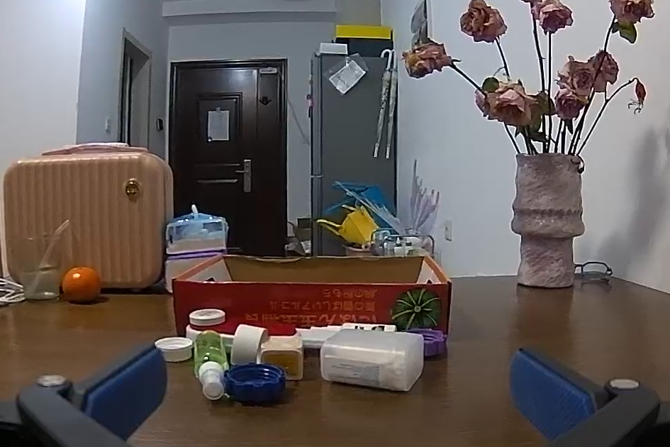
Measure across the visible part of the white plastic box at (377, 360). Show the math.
Actual size ≈ 9.5 cm
Edges: (320, 357), (423, 363)
Size in pixels = √((423 - 320)² + (363 - 357)²) = 103 px
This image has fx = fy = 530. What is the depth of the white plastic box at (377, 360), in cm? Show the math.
Depth = focal length · actual size / size in pixels = 530 · 9.5 / 103 = 48.9 cm
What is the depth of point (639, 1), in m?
0.664
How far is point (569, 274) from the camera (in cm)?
90.3
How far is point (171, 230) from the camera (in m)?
0.864
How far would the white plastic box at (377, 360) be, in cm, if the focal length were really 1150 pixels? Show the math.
Depth = focal length · actual size / size in pixels = 1150 · 9.5 / 103 = 106.1 cm
